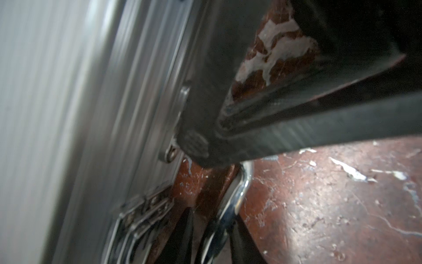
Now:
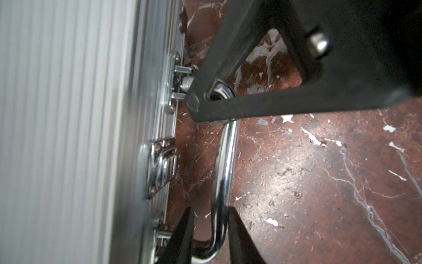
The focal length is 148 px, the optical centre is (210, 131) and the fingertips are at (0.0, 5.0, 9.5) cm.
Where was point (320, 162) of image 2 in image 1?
[371, 206]
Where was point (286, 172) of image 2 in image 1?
[315, 223]
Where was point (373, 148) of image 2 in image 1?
out of view
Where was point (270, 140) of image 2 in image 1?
[285, 180]
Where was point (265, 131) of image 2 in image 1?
[276, 168]
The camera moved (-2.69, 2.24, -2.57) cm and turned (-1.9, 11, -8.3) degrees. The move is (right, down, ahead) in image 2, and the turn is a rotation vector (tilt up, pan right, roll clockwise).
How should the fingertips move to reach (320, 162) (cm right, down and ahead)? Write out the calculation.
Match in image 1: (371, 206)
Lens distortion: small
With the camera's turn undone = (371, 206) rotated by (1.9, -11, 8.3) degrees = (308, 206)
Shift in y = 206 - 162 = 44 px
Pixels from centre = 206 - 131 = 75 px
Depth = (focal length * move down - pixels from centre * move ahead) / shift = (148 * 2.24 - 75 * (-2.57)) / 44 = (331.52 - (-192.75)) / 44 = 524.27 / 44 = 11.9 cm
Right of the camera: about 8.9 cm
Down from the camera: about 2.3 cm
Offset = (right, down, depth) - fingertips = (8.9, 2.3, 11.9) - (0.0, 5.0, 9.5) = (8.9, -2.7, 2.4) cm
Between the fingers? no
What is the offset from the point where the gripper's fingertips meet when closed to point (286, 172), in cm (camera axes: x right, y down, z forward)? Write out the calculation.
Match in image 1: (315, 223)
Lens distortion: small
With the camera's turn undone = (315, 223) rotated by (1.9, -11, 8.3) degrees = (264, 218)
Shift in y = 218 - 172 = 46 px
Pixels from centre = 218 - 131 = 87 px
Depth = (focal length * move down - pixels from centre * move ahead) / shift = (148 * 2.24 - 87 * (-2.57)) / 46 = (331.52 - (-223.59)) / 46 = 555.11 / 46 = 12.1 cm
Right of the camera: about 6.2 cm
Down from the camera: about 3.2 cm
Offset = (right, down, depth) - fingertips = (6.2, 3.2, 12.1) - (0.0, 5.0, 9.5) = (6.2, -1.8, 2.6) cm
Between the fingers? no
